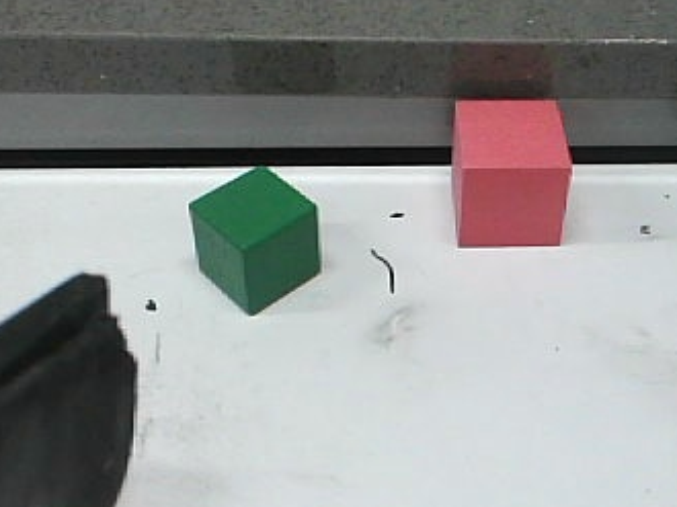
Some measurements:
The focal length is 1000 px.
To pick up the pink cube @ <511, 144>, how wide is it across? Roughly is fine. 64 millimeters
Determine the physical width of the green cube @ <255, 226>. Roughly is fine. 70 millimeters
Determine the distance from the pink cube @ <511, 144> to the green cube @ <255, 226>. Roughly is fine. 145 millimeters
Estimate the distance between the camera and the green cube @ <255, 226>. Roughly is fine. 510 millimeters
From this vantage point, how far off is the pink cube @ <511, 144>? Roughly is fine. 552 millimeters
